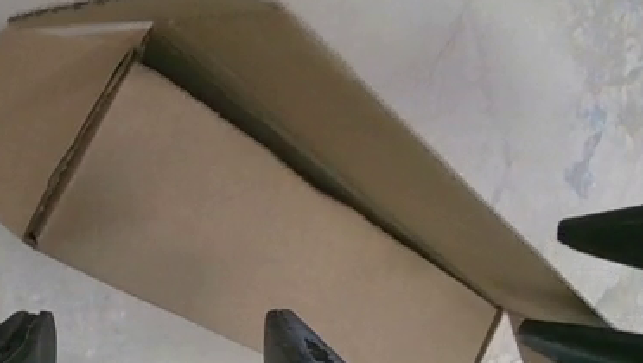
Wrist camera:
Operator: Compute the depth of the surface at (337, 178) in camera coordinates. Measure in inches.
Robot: 8.0 in
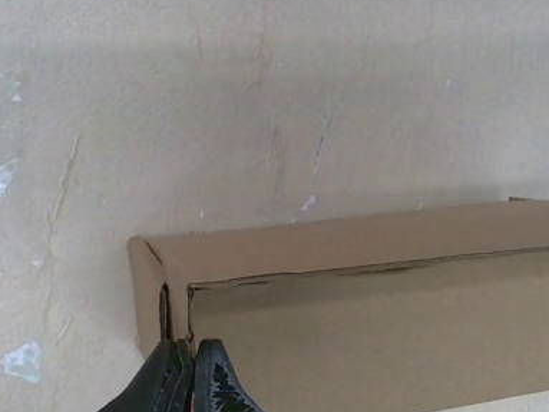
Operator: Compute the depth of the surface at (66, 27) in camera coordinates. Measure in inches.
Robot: 9.3 in
